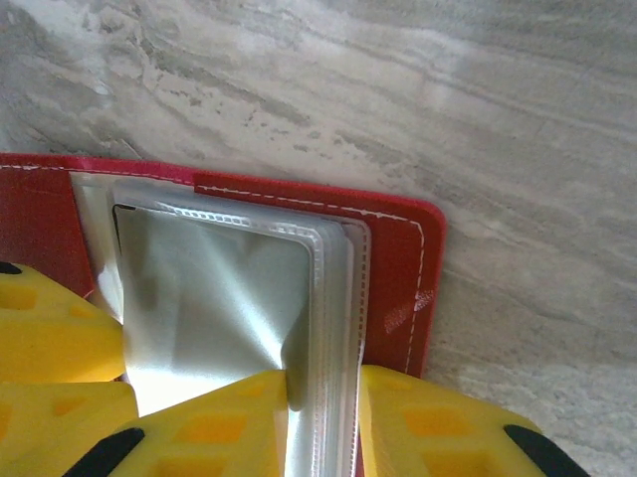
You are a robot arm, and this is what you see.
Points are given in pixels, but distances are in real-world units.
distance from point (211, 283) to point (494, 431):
6.4 cm
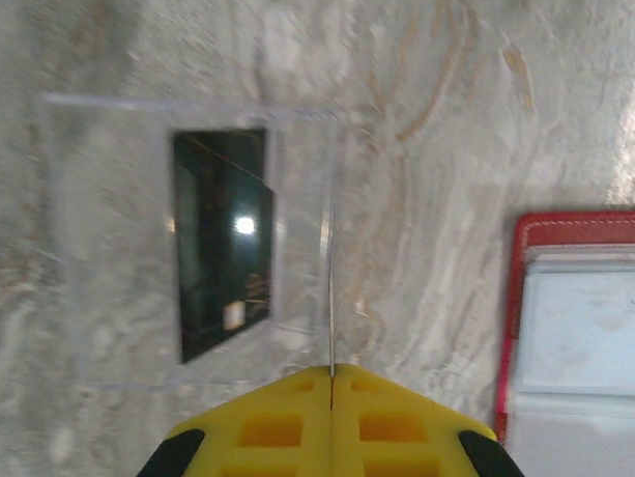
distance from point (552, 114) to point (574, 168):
2.3 cm
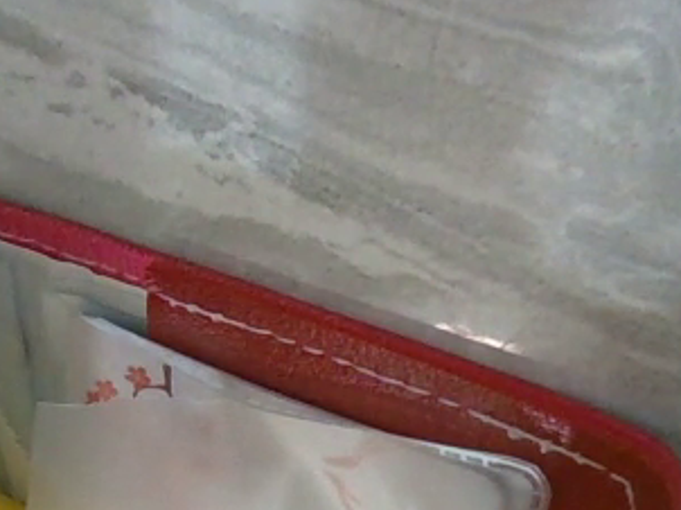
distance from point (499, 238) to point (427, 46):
1.7 cm
